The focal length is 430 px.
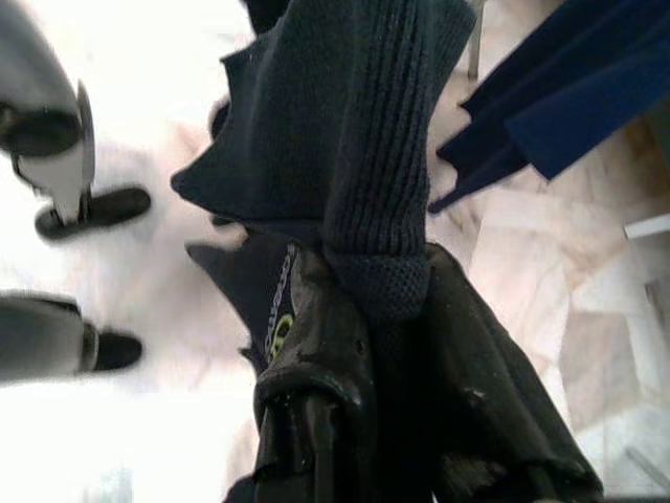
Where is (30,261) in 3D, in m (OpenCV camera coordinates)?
(-0.532, 0.024, 0.736)

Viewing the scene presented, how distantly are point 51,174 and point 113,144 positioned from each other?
40.2 centimetres

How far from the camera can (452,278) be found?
69 millimetres

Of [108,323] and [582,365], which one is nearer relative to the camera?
[108,323]

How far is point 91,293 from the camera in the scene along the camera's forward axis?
2.476ft

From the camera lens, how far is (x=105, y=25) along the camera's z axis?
0.901 meters

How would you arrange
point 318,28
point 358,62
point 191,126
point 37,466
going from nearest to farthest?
point 358,62, point 318,28, point 37,466, point 191,126

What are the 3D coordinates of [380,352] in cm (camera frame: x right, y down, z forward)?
(0.7, 1.6, 6.4)

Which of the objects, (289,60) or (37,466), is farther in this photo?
(37,466)

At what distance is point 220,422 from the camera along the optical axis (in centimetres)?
77.7

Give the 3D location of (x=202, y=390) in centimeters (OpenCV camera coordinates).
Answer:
(-24.5, 26.4, 78.0)

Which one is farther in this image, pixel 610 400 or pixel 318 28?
pixel 610 400

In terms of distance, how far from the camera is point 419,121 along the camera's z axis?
0.063 metres

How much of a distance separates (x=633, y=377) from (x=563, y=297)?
0.284 metres

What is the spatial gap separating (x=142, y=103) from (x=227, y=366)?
56.8 cm

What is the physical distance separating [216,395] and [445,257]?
79.8 cm

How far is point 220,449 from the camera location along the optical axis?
767 millimetres

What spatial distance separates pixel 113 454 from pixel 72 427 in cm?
8.2

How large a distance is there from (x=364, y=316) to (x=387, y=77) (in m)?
0.036

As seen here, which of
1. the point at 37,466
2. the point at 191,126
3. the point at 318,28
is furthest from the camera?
the point at 191,126

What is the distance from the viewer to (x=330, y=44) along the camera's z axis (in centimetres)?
8.7

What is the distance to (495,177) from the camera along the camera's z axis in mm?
787

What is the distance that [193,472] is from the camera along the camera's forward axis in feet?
2.459
